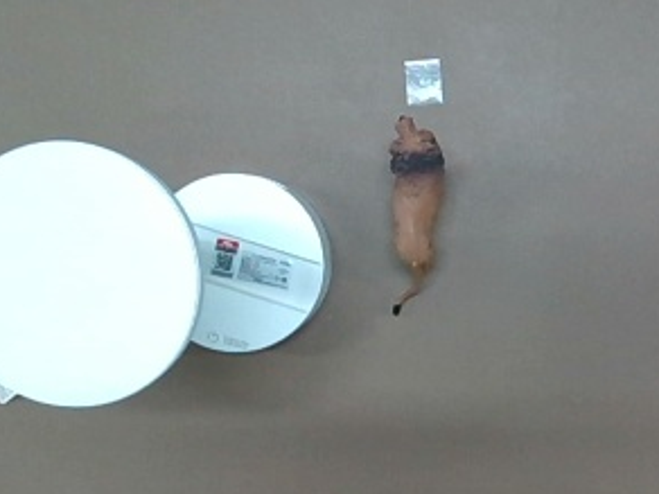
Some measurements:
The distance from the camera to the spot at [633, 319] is 58 cm.
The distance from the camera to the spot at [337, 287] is 61 cm.
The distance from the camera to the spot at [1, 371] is 41 cm.
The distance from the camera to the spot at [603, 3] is 58 cm.
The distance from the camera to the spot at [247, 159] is 61 cm.
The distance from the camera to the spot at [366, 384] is 61 cm.
